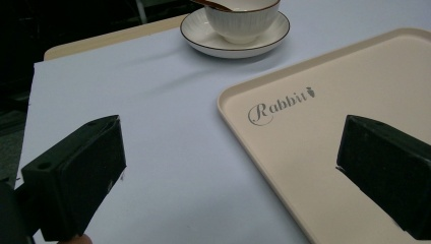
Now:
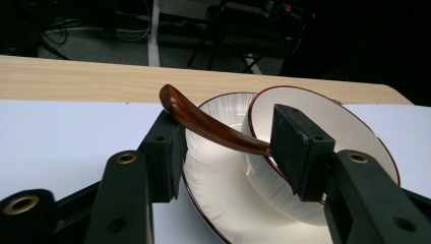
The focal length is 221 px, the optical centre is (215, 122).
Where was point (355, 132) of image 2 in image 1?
out of view
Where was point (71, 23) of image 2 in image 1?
hidden
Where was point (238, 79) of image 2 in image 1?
hidden
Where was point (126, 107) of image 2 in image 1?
[150, 36]
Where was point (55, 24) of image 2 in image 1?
hidden
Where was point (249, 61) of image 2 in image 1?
hidden
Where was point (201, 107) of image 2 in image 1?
[187, 17]
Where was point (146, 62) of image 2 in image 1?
hidden
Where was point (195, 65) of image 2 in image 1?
hidden
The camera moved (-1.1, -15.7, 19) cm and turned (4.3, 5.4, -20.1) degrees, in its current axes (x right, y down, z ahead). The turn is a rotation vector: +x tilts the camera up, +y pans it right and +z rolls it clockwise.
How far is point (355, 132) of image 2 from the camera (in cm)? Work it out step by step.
Match in image 1: out of view, so can't triangulate
Depth ≈ 18.9 cm
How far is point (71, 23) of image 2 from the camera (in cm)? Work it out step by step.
Match in image 1: hidden, so can't triangulate
Depth ≈ 145.7 cm
